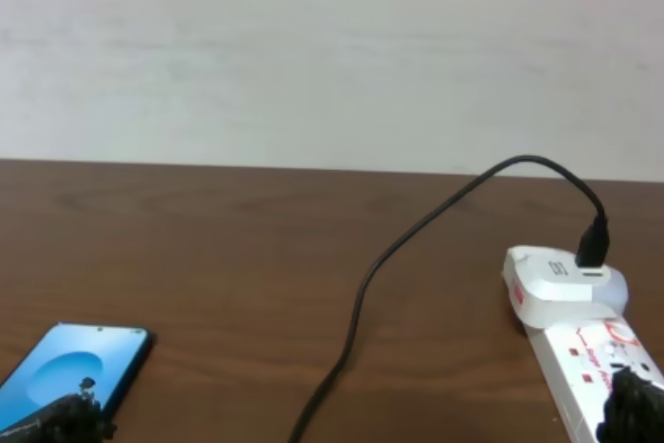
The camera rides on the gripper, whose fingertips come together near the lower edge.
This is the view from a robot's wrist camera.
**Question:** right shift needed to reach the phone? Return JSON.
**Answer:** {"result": false}

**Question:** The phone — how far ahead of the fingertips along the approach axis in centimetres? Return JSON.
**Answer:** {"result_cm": 20.1}

